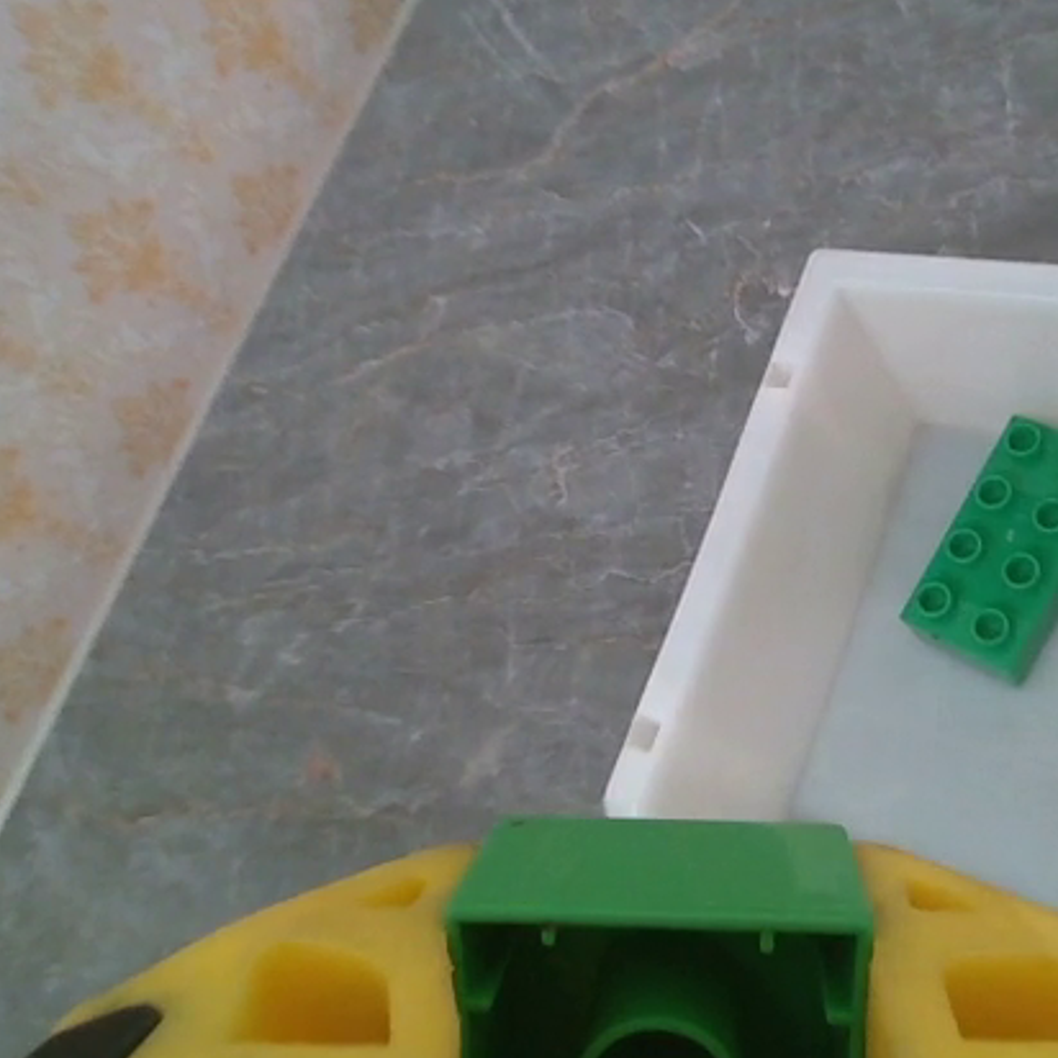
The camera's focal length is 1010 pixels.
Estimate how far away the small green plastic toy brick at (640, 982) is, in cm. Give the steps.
Real size ≈ 2.7 cm
Endpoints: (455, 982), (866, 982)
Size in pixels = 866 − 455 = 411 px
Depth = focal length × real size / size in pixels = 1010 × 2.7 / 411 = 6.6 cm
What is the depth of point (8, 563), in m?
0.500
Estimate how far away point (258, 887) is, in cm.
36.2
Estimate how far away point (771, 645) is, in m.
0.250
